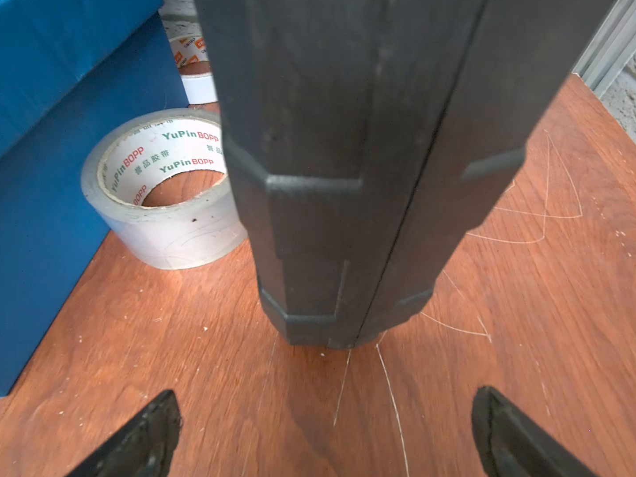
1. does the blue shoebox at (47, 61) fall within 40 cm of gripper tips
Yep
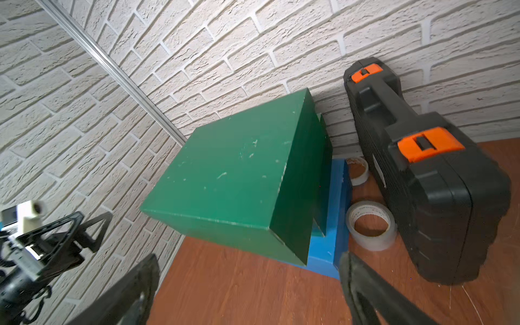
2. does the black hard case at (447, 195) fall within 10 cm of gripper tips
Nope
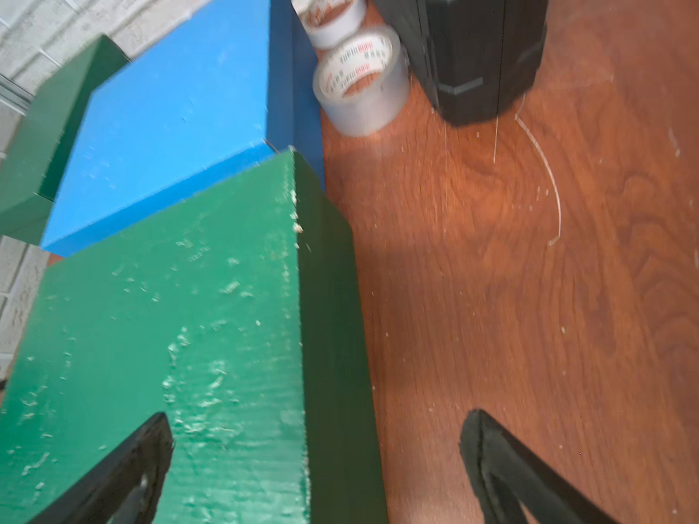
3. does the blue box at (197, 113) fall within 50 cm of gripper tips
Yep
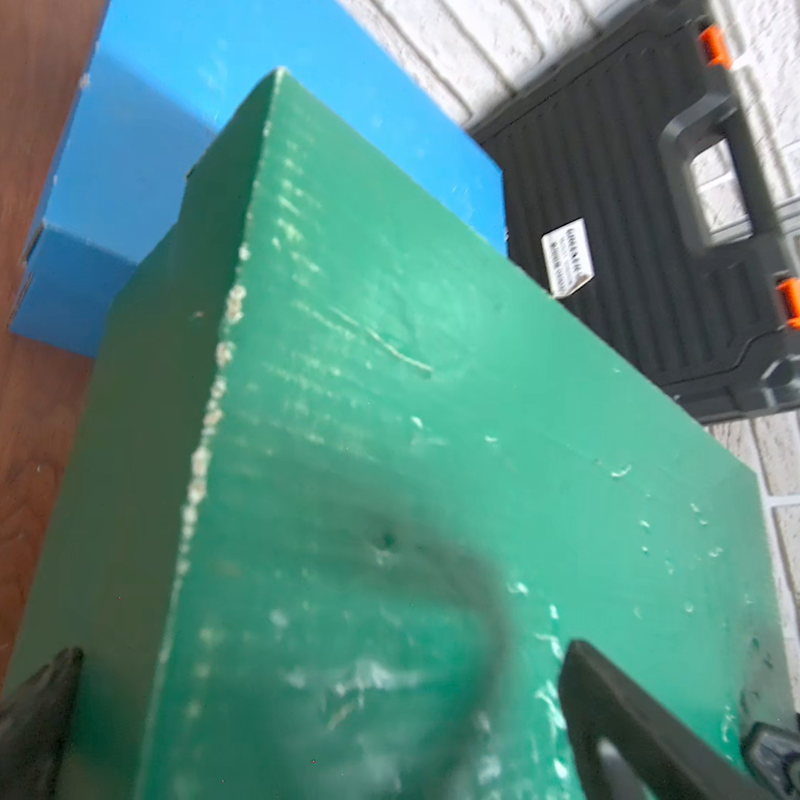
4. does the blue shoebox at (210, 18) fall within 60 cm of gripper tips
Yep
